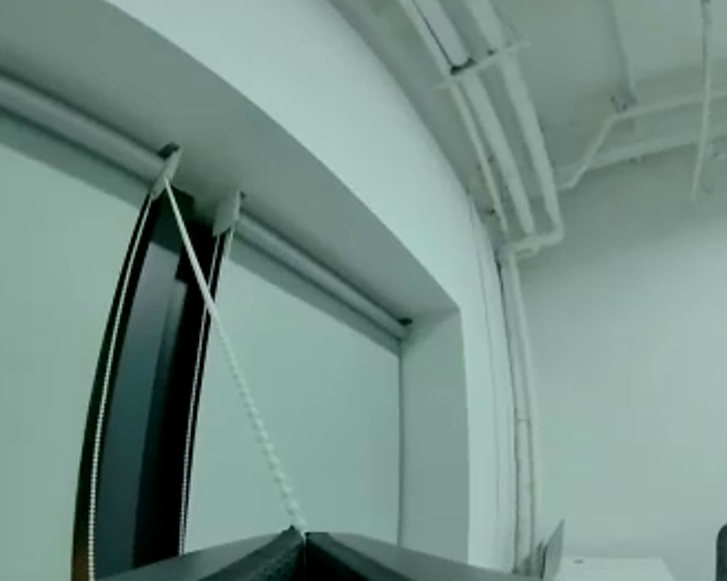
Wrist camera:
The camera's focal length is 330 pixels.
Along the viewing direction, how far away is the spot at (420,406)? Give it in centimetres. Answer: About 97.4 centimetres from the camera.
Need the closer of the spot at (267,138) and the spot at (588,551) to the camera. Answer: That's the spot at (267,138).
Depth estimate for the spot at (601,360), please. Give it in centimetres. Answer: I'd say 182.1 centimetres.
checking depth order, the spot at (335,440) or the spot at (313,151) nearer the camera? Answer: The spot at (313,151) is nearer.
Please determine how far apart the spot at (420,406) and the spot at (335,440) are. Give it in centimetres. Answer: Around 35.8 centimetres, point to point.
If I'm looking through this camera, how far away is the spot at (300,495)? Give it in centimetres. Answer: Its depth is about 56.5 centimetres.
